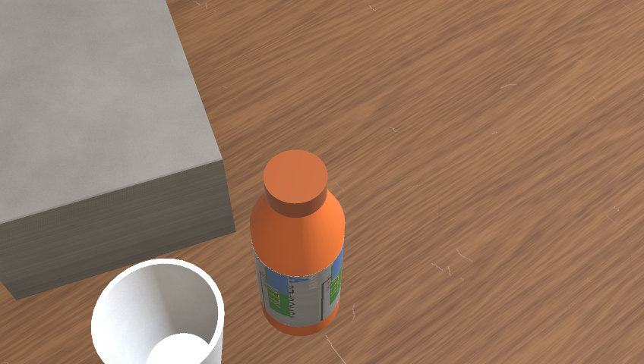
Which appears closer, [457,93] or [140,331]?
[140,331]

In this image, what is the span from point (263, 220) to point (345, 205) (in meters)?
0.144

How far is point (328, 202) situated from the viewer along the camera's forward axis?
1.183ft

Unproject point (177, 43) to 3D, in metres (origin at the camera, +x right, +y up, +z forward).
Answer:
(-0.090, 0.087, 0.461)

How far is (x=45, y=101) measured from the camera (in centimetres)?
43.5

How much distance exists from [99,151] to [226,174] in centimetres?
11.3

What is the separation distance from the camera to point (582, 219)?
0.494m

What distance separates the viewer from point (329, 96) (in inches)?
21.62

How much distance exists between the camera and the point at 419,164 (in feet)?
1.695

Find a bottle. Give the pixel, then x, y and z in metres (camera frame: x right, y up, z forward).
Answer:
[298, 244], at (-0.012, -0.030, 0.359)

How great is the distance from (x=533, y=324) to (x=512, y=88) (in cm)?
18.9

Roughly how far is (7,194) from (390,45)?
30.8 cm

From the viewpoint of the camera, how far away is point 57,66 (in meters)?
0.450

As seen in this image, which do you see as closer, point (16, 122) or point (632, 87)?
point (16, 122)

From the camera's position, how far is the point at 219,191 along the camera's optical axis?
1.443 ft

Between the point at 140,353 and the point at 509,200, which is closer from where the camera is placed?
the point at 140,353

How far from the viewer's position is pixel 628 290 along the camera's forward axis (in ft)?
1.529

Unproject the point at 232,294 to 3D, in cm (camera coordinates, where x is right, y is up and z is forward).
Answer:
(-5.6, -7.1, 46.2)
